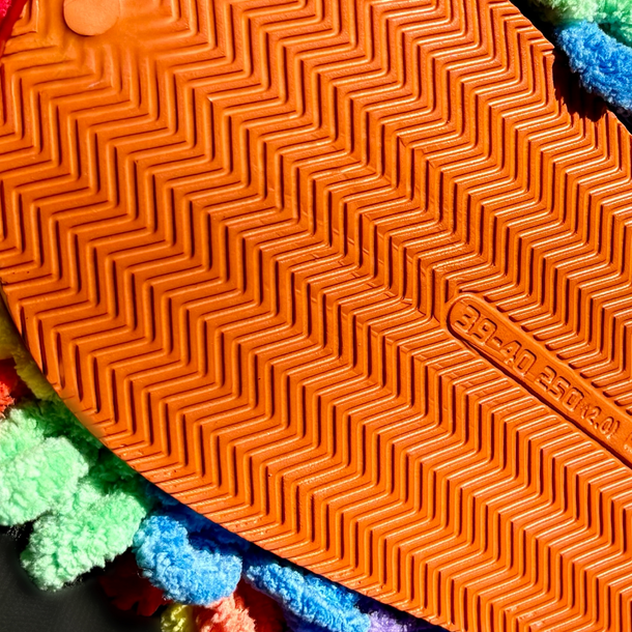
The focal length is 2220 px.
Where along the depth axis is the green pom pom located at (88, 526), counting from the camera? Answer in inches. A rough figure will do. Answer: 18 inches
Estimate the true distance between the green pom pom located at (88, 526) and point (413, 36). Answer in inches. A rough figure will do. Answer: 5 inches
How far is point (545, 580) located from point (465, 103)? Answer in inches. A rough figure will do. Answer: 4 inches
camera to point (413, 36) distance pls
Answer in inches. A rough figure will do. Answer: 18 inches
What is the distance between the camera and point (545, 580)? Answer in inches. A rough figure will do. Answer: 19 inches
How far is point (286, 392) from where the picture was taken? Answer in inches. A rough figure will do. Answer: 18 inches
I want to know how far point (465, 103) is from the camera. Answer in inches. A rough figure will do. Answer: 18 inches
